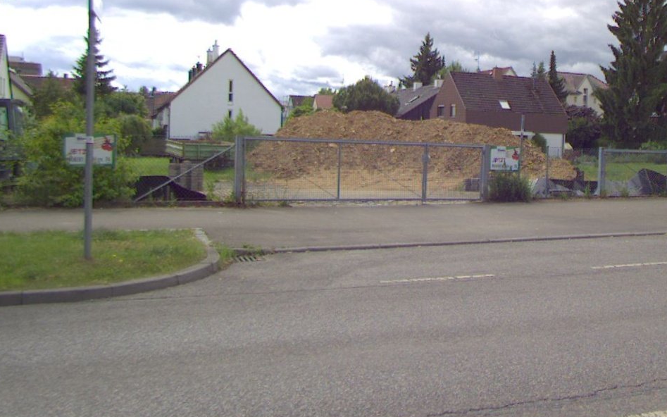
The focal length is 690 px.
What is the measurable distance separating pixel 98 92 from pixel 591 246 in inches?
2880

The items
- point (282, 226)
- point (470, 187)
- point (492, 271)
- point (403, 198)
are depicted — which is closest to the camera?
point (492, 271)

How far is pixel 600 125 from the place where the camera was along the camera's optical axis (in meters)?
72.7

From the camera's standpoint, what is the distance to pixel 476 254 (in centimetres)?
952

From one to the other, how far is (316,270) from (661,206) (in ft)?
32.0

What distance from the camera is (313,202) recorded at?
14766 mm

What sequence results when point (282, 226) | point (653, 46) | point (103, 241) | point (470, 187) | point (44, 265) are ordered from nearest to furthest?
point (44, 265) < point (103, 241) < point (282, 226) < point (470, 187) < point (653, 46)

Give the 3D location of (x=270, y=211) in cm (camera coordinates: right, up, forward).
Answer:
(-110, -4, 1316)

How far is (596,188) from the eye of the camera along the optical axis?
56.7 ft

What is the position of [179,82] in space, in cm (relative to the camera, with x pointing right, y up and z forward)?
(-1377, 1113, 6533)

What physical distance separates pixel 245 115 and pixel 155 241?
194 ft

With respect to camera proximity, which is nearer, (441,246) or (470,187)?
(441,246)

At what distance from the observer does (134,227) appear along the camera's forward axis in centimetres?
1072

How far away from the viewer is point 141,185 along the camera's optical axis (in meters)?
15.1

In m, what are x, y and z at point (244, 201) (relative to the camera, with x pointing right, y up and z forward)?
(-1.73, 0.16, 14.35)

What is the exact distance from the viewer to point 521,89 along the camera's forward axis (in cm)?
6607

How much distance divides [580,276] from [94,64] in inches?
2833

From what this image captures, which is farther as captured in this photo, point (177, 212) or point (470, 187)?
point (470, 187)

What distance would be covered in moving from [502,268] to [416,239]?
237 cm

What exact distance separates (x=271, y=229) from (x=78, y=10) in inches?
175

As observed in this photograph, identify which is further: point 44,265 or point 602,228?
point 602,228

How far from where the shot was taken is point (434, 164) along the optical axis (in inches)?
1115

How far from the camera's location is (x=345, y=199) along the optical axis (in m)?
15.5
